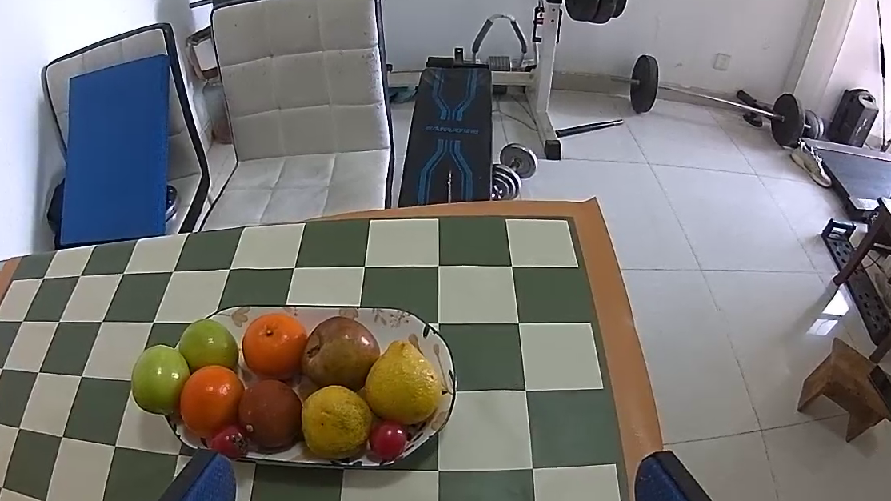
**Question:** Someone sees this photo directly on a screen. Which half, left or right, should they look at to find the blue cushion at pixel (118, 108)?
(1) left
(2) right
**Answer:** (1)

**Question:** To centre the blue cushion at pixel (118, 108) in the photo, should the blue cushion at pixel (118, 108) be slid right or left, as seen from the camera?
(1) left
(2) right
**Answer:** (2)

